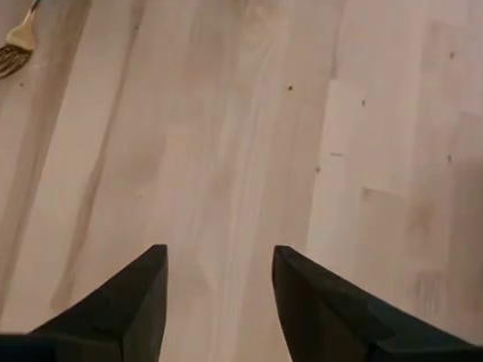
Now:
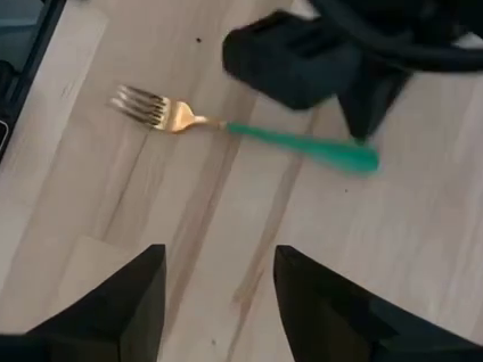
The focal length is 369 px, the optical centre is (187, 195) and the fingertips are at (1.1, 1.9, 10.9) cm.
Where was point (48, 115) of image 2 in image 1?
out of view
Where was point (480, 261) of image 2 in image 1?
[242, 241]
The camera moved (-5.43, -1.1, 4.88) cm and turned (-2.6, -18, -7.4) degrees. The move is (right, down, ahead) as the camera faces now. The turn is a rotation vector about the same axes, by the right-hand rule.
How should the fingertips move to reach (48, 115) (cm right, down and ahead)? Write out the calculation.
In image 1: out of view, so can't triangulate
Depth ≈ 31.0 cm
Right of the camera = (x - centre x) * depth / focal length = (48 - 187) * 31.0 / 369 = -11.7 cm
Down from the camera = (y - centre y) * depth / focal length = (115 - 195) * 31.0 / 369 = -6.7 cm
Offset = (right, down, depth) - fingertips = (-11.7, -6.7, 31.0) - (1.1, 1.9, 10.9) = (-12.8, -8.6, 20.1) cm
Would the fingertips close on that exact spot? no
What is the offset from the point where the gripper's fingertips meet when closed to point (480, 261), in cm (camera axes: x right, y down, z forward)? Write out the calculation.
In image 1: (242, 241)
Lens distortion: small
Corrected for the turn = (242, 241) rotated by (2.6, 18, 7.4) degrees = (364, 243)
Shift in x = 364 - 480 = -116 px
Pixels from centre = 364 - 187 = 177 px
Depth = (focal length * move right - pixels from centre * move ahead) / shift = (369 * (-5.43) - 177 * 4.88) / (-116) = (-2003.67 - 863.76) / (-116) = -2867.43 / (-116) = 24.7 cm
Right of the camera ≈ 19.8 cm
Down from the camera ≈ 4.4 cm
Offset = (right, down, depth) - fingertips = (19.8, 4.4, 24.7) - (1.1, 1.9, 10.9) = (18.7, 2.5, 13.8) cm
Would the fingertips close on that exact spot? no
